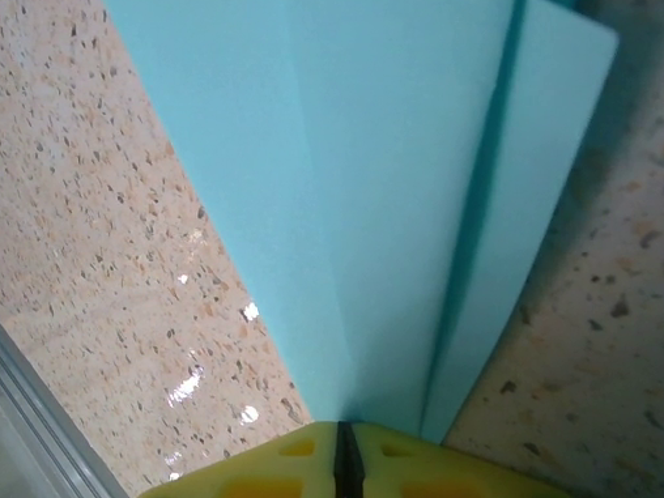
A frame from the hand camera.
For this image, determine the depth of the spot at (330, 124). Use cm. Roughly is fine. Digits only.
7

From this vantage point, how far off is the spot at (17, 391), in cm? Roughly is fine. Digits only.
29

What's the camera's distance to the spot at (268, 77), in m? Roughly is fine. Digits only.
0.07

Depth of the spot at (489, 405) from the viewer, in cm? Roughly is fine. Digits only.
7

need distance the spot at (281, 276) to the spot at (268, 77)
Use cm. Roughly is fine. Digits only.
3

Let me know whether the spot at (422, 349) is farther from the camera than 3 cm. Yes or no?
yes

